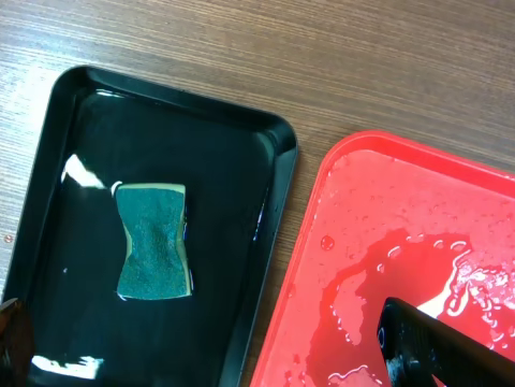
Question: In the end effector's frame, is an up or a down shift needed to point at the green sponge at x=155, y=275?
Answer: down

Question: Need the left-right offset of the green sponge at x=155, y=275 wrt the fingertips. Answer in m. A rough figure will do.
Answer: left by 0.04

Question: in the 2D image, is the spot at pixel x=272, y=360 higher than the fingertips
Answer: no

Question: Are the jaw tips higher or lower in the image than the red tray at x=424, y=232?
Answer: lower

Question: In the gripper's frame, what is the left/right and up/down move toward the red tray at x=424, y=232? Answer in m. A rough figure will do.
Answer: right by 0.19 / down by 0.09

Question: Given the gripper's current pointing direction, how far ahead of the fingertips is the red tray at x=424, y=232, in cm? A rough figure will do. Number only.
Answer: 19

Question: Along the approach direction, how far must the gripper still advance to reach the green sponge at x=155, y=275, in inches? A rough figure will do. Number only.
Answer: 6

